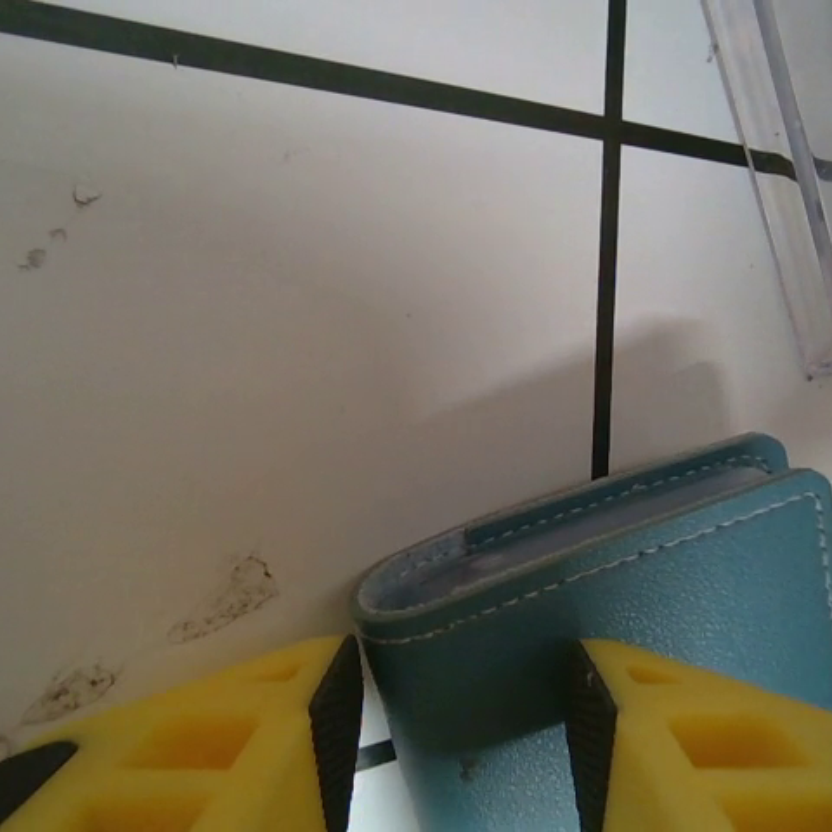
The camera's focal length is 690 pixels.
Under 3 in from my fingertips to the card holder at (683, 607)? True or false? True
